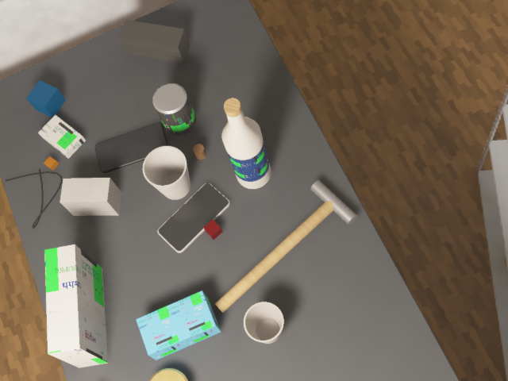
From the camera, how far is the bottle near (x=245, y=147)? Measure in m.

~1.39 metres

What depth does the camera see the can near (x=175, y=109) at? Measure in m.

~1.54 metres

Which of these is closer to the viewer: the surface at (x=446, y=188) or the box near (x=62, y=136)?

the box near (x=62, y=136)

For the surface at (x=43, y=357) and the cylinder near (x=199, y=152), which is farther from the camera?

the surface at (x=43, y=357)

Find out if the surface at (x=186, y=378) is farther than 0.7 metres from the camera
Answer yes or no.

yes

